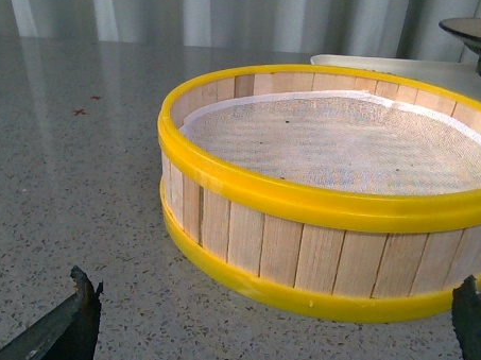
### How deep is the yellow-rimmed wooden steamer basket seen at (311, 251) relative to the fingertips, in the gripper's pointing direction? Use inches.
Close to 2.9 inches.

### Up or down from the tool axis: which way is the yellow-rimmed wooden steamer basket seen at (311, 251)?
Go down.

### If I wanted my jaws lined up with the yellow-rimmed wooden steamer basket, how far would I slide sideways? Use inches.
Best guess: 1.0 inches right.

